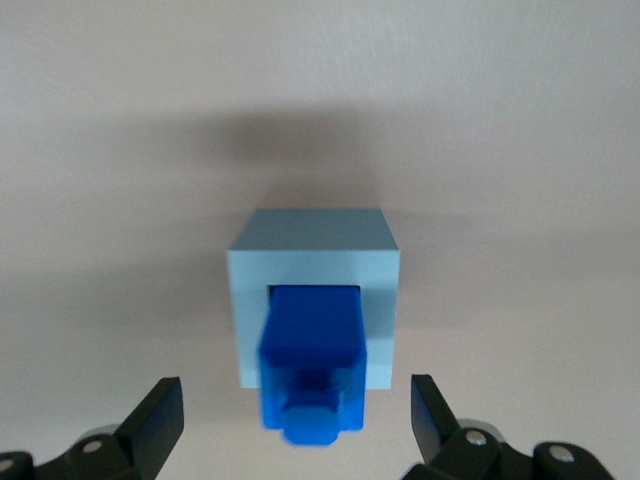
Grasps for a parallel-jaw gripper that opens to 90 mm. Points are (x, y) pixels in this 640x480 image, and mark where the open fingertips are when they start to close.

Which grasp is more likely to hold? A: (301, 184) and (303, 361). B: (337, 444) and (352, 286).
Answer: B

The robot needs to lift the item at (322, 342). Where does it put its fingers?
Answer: [[217, 373], [411, 371]]

